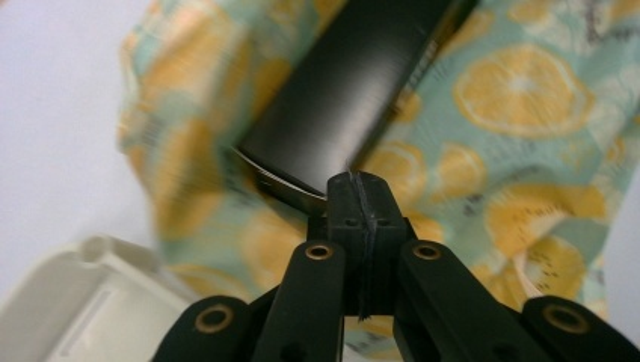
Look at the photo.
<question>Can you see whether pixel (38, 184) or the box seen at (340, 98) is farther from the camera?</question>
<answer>pixel (38, 184)</answer>
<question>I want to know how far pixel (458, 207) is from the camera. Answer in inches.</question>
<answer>5</answer>
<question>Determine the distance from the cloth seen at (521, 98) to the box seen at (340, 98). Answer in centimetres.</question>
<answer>8</answer>
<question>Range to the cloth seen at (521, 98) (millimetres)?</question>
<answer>135</answer>
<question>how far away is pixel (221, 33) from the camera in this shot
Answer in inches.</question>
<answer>5</answer>
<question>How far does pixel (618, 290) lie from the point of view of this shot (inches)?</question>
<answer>6</answer>
